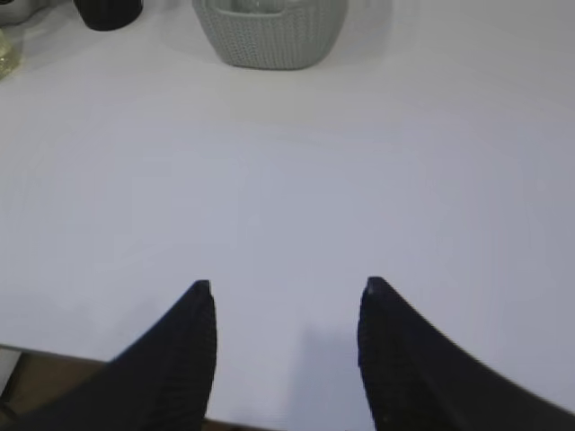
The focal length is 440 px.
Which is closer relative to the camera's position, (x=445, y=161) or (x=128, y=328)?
(x=128, y=328)

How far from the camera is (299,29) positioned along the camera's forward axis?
0.440m

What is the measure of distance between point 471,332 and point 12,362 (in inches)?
13.64

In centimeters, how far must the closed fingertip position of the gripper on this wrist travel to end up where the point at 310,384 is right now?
21.5

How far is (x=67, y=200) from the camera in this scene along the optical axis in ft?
1.371

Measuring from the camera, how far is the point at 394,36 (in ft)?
1.669

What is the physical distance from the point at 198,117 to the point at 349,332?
10.63 inches

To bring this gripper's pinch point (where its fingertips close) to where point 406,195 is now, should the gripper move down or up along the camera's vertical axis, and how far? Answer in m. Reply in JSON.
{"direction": "up", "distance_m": 0.028}

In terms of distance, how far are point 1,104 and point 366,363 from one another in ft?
1.785

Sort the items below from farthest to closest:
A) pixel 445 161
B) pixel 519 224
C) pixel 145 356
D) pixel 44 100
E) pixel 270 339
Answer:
pixel 44 100 → pixel 445 161 → pixel 519 224 → pixel 270 339 → pixel 145 356

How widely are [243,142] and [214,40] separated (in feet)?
0.400

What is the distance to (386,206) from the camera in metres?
0.383

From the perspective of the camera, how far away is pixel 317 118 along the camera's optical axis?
0.449 metres

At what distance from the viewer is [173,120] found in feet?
1.524

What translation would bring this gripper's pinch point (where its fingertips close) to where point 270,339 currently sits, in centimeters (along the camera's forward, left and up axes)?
(20.7, 1.3, -8.0)

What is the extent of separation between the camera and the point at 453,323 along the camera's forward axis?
0.323m

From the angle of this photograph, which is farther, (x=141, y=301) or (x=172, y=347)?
(x=141, y=301)

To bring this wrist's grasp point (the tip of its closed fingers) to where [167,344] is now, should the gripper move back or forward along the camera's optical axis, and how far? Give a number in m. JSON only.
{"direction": "back", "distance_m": 0.037}

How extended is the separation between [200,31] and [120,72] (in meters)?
0.109

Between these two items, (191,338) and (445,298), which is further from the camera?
(445,298)

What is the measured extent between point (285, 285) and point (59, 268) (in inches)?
7.65

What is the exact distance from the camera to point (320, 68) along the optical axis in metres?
0.490

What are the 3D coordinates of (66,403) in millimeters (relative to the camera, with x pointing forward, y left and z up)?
(66, 33, -31)

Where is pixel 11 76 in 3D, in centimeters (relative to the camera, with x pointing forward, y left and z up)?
(53.1, 33.2, 14.5)

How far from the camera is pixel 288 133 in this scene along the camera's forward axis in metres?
0.441

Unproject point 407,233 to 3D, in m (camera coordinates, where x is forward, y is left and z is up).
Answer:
(0.368, -0.098, -0.029)

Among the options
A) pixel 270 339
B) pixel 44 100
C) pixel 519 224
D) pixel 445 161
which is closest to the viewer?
pixel 270 339
